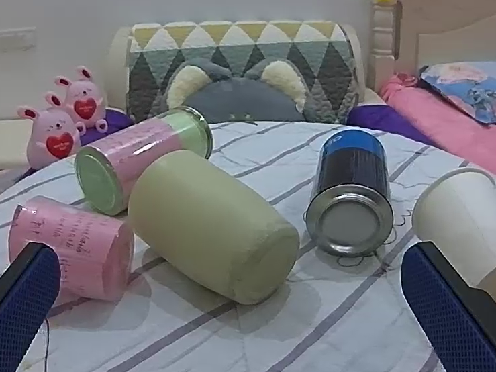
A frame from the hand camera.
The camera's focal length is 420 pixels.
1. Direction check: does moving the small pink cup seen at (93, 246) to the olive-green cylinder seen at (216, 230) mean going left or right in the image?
right
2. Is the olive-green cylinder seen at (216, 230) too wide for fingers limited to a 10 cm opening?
nope
